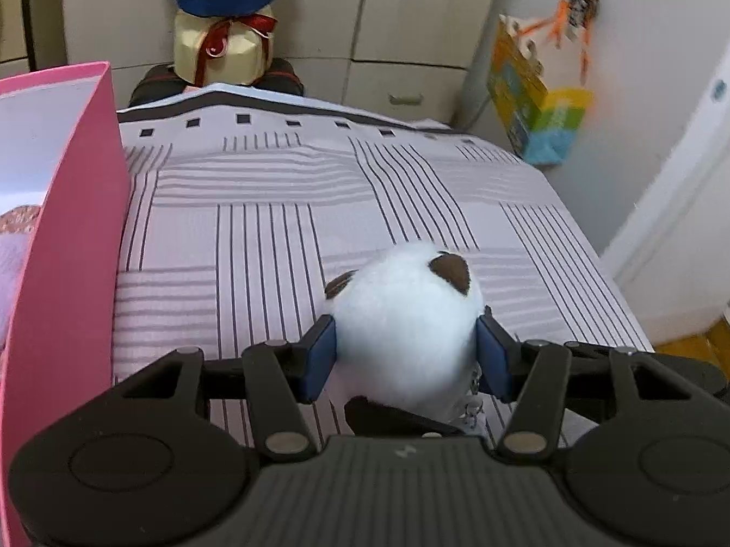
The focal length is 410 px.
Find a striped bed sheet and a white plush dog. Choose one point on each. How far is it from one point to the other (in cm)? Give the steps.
Striped bed sheet: at (268, 221), depth ≈ 29.3 cm
White plush dog: at (404, 308), depth ≈ 13.8 cm
Difference across the image ≈ 10.7 cm
Depth difference = 29.3 − 13.8 = 15.5 cm
Distance = √(difference across the image² + depth difference²) = √(10.7² + 15.5²) = 18.8 cm
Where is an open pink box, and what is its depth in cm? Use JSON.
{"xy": [72, 199], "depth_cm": 14.9}
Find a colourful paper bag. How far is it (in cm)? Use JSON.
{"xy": [540, 112], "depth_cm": 65.9}
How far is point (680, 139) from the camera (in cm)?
51.4
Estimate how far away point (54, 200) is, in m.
0.127
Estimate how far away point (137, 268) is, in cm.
23.0
